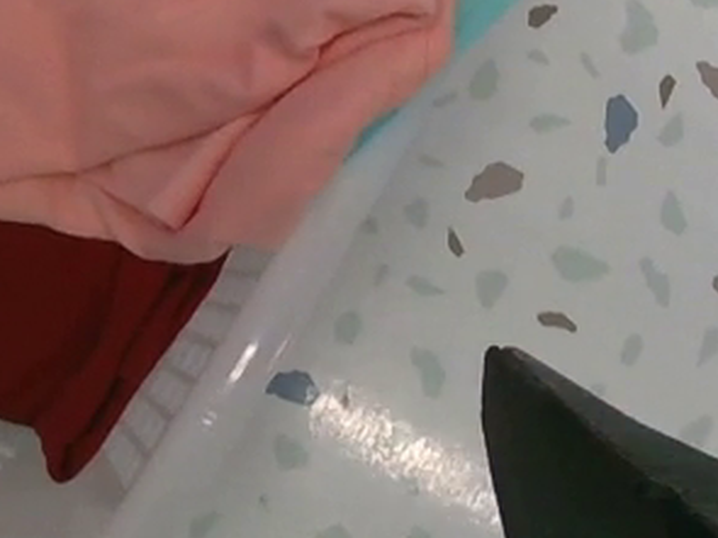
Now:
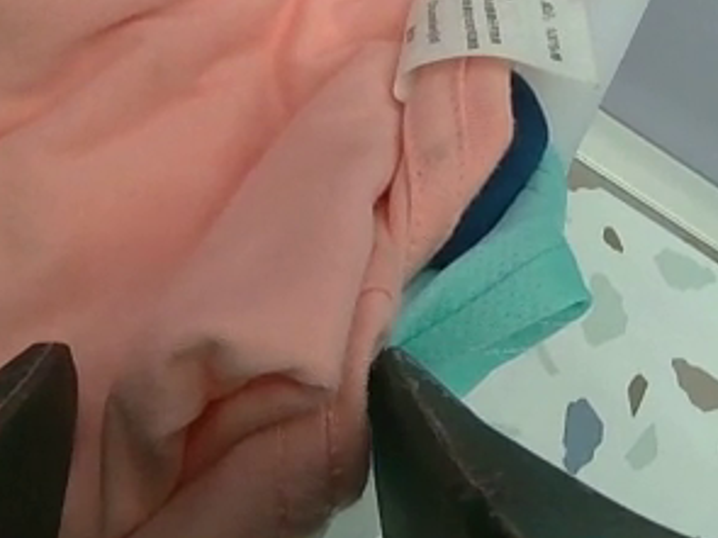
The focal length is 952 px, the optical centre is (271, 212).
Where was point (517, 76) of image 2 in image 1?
out of view
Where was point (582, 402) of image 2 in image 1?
[620, 97]
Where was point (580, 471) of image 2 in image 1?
[619, 148]
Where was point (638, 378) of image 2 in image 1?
[667, 78]
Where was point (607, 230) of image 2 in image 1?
out of view
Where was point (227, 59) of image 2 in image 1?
out of view
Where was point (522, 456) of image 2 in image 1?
on the gripper
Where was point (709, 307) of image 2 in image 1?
out of view
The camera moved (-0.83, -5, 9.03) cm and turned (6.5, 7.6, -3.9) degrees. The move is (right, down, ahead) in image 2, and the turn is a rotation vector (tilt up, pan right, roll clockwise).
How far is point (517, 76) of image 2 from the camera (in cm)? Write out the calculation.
In image 1: out of view, so can't triangulate
Depth ≈ 16.8 cm
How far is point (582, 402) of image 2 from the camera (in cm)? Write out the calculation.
In image 1: (620, 97)
Lens distortion: small
Corrected for the turn = (620, 97) rotated by (-6.5, -7.6, 3.9) degrees = (484, 227)
Parallax in y = 227 - 402 = -175 px
Pixels from centre = 227 - 212 = 15 px
Depth = (focal length * move down - pixels from centre * move ahead) / parallax = (952 * (-5) - 15 * 9.03) / (-175) = (-4760 - 135.45) / (-175) = -4895.45 / (-175) = 28.0 cm
